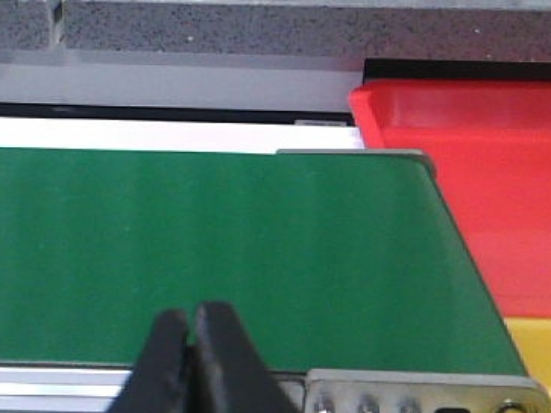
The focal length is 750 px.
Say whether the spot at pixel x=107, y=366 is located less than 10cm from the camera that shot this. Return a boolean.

false

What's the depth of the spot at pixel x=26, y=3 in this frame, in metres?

about 0.490m

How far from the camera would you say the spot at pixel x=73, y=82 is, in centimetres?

about 54.3cm

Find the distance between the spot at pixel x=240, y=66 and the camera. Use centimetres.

about 54.0cm

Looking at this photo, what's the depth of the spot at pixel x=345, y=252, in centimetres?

about 31.5cm

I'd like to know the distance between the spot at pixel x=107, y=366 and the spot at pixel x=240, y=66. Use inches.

about 13.0in

